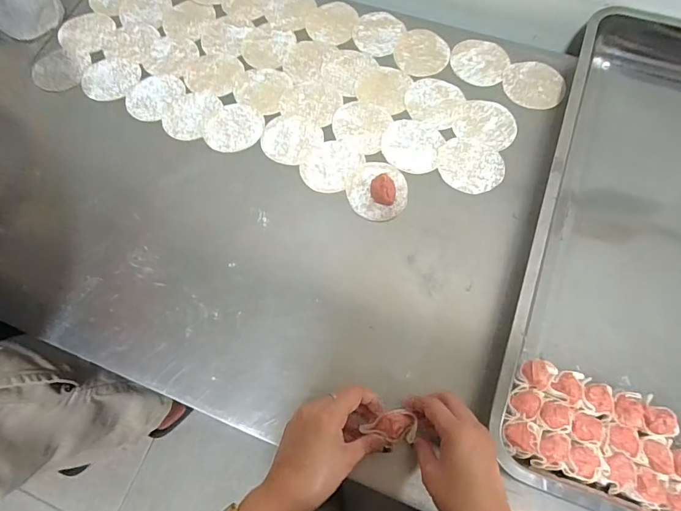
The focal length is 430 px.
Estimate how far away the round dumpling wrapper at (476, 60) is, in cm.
60.0
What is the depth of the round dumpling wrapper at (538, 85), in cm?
58.4
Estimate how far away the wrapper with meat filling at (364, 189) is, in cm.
52.6
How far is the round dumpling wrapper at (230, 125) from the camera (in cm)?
58.0
